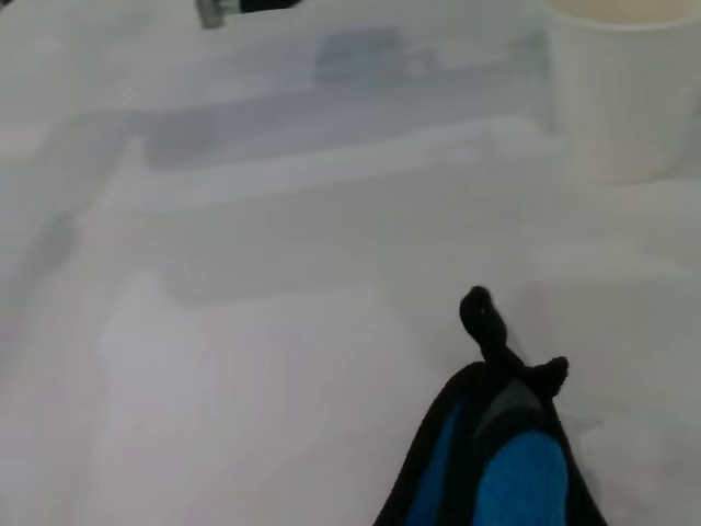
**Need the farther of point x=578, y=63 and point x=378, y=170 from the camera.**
point x=378, y=170

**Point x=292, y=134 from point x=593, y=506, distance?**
0.249 m

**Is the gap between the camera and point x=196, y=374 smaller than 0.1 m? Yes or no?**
no

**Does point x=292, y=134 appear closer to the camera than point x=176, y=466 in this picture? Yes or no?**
no

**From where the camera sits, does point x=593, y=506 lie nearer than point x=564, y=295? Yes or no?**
yes

